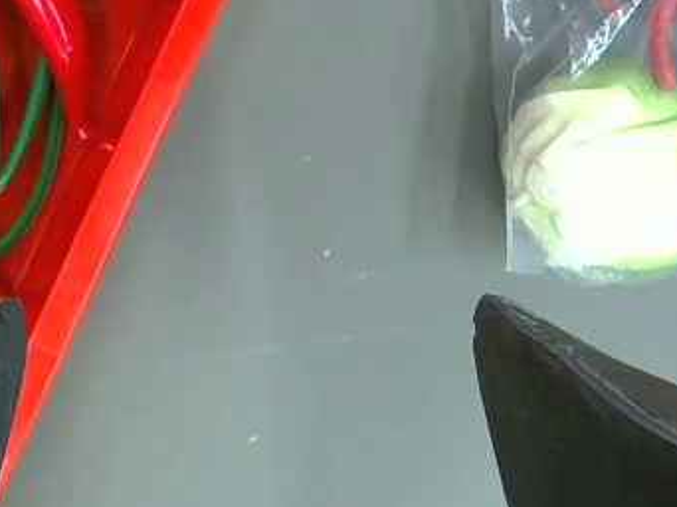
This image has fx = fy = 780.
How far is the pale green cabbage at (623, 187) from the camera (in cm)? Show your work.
Actual span ≈ 9.0 cm
Endpoints: (608, 62), (634, 270)
Span in pixels = sqrt((634 - 608)^2 + (270 - 62)^2) = 210 px
Distance from the camera = focal length * actual span / span in pixels = 780 * 9.0 / 210 = 33.4 cm
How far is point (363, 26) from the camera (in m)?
0.369
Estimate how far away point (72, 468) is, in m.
0.338
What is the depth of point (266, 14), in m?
0.356
